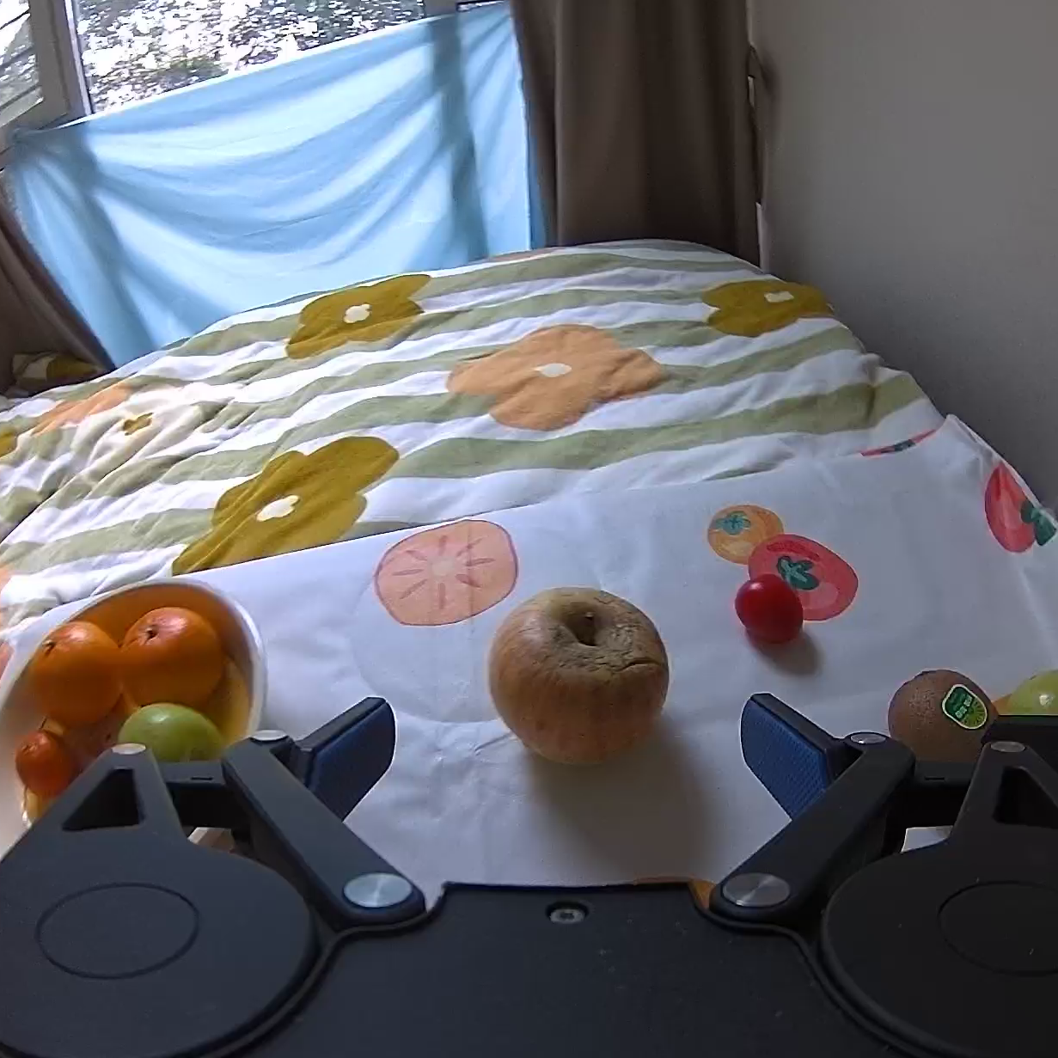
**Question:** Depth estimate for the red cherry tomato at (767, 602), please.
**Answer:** 29.3 cm

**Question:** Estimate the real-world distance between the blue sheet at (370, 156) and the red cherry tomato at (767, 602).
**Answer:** 145.6 cm

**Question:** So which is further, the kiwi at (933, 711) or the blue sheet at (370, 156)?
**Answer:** The blue sheet

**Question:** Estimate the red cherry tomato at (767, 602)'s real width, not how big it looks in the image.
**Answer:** 2.9 cm

